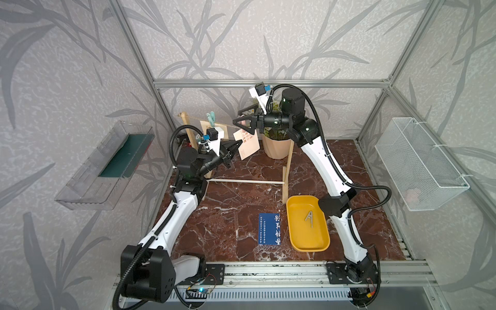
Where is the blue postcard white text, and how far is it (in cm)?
(269, 224), 87.9 cm
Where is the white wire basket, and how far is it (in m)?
(431, 179), 0.616 m
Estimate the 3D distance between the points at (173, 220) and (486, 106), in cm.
96.0
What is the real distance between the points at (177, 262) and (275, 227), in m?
0.445
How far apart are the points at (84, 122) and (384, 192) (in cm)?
134.9
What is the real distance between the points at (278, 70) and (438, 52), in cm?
63.0
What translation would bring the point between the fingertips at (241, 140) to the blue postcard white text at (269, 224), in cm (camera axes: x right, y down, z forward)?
11.2, 37.3, 19.0
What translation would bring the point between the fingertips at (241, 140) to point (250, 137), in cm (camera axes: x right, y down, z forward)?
3.4, -1.3, 2.1
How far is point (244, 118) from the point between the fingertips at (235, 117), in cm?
6.5
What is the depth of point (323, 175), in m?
0.578
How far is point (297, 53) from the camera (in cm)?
87.5
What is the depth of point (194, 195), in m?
0.558
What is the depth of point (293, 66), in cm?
92.0
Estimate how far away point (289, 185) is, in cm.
100.7
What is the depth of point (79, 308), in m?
0.596
